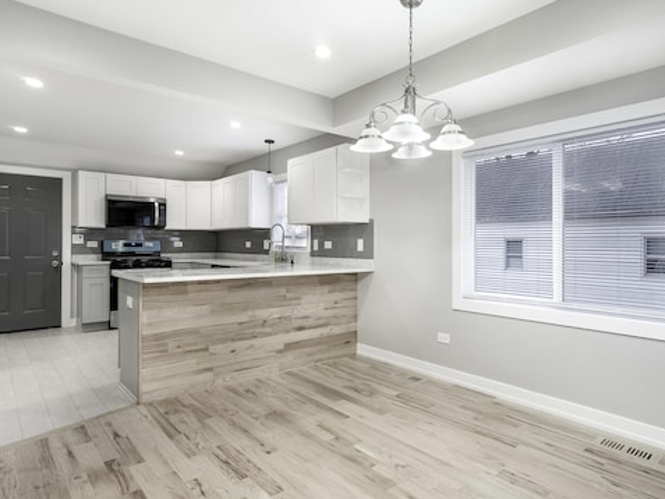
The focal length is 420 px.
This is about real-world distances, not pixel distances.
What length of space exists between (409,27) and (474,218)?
1693 millimetres

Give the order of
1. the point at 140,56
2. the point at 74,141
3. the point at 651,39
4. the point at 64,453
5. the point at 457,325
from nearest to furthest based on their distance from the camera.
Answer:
the point at 651,39
the point at 64,453
the point at 140,56
the point at 457,325
the point at 74,141

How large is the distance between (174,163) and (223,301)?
13.9ft

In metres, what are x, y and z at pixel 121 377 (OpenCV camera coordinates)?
(-1.79, 1.10, 3.82)

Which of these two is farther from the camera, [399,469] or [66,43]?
[66,43]

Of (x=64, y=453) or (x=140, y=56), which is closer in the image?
(x=64, y=453)

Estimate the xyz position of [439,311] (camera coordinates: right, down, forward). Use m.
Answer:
(1.02, 0.58, 3.84)

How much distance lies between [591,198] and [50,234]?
6.72 metres

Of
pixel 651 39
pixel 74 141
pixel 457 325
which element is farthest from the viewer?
pixel 74 141

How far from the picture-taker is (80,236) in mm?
6503

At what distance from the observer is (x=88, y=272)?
6193 millimetres

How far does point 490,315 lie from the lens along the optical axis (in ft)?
11.2

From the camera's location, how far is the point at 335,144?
5.10m

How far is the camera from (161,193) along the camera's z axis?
22.6ft

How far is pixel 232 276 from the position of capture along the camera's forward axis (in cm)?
358

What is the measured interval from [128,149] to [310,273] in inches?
157

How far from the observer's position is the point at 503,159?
3.42 metres

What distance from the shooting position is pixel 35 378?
4.09m

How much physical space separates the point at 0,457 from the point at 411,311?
313cm

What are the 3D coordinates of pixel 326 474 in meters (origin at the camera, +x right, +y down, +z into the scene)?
(-0.02, 1.22, 2.29)

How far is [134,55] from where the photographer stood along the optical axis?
3.09 metres

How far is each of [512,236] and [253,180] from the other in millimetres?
3870

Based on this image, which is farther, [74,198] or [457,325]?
[74,198]
